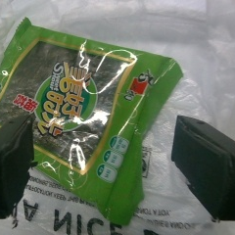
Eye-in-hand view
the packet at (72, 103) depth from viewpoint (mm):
152
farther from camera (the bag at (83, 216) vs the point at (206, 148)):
bag at (83, 216)
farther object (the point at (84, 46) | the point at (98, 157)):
point at (84, 46)
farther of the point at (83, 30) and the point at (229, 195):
point at (83, 30)
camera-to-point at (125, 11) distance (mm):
193
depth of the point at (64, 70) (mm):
163
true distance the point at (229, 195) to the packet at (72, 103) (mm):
110
